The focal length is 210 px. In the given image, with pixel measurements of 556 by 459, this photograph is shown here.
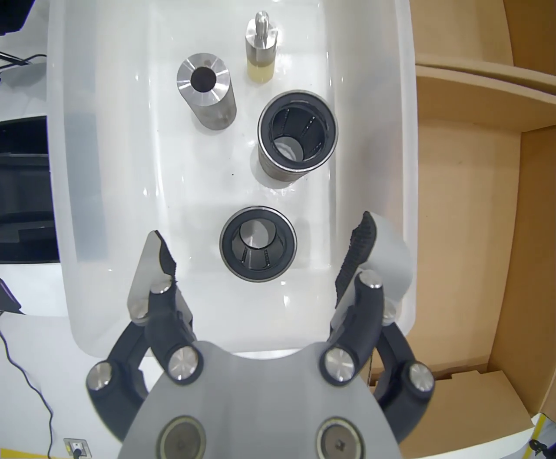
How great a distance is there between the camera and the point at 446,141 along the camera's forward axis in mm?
205

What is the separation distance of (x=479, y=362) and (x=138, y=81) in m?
0.497

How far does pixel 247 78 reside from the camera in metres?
0.191

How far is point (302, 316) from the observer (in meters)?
0.218

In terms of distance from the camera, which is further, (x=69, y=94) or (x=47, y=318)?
(x=47, y=318)

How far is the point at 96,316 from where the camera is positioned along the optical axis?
127 mm

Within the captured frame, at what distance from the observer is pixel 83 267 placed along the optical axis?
0.389ft

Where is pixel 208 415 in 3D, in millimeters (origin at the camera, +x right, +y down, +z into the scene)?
(-15, 48, 49)

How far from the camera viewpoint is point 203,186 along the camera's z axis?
201 millimetres

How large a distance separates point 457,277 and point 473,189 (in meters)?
0.098

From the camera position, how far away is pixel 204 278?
0.693 ft

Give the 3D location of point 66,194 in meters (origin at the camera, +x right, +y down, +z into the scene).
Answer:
(-0.110, -0.014, 0.107)

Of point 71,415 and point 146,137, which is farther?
point 71,415

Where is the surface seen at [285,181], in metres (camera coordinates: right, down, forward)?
(0.013, -0.037, 0.191)

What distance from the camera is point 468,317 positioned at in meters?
0.227

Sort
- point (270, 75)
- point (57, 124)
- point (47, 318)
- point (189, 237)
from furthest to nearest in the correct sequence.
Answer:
point (47, 318) → point (189, 237) → point (270, 75) → point (57, 124)

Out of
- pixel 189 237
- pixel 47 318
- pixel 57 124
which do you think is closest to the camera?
pixel 57 124

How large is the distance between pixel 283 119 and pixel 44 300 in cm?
67.0

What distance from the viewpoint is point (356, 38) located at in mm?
147

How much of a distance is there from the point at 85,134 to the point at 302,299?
22.1 centimetres

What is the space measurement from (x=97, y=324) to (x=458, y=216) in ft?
1.083

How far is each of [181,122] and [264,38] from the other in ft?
0.335

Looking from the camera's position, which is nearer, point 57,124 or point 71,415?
point 57,124
